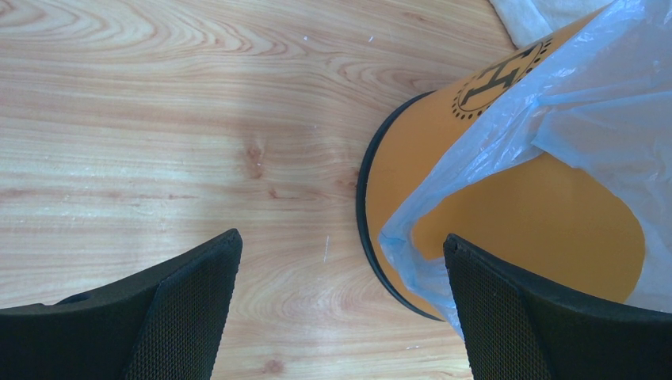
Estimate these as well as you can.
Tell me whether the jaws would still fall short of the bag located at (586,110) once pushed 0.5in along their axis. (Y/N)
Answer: Y
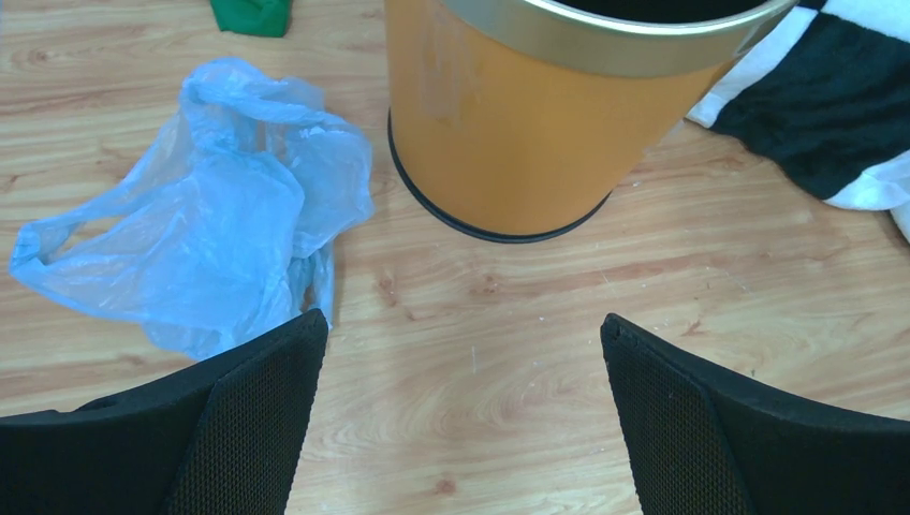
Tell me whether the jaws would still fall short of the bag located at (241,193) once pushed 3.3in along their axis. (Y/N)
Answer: Y
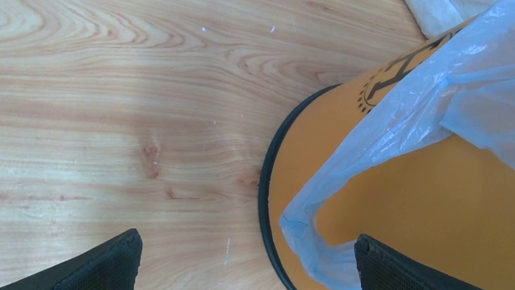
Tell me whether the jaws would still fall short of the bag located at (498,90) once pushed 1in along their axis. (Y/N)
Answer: Y
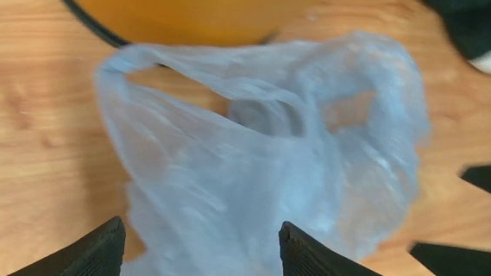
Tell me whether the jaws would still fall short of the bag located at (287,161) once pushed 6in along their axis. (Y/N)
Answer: N
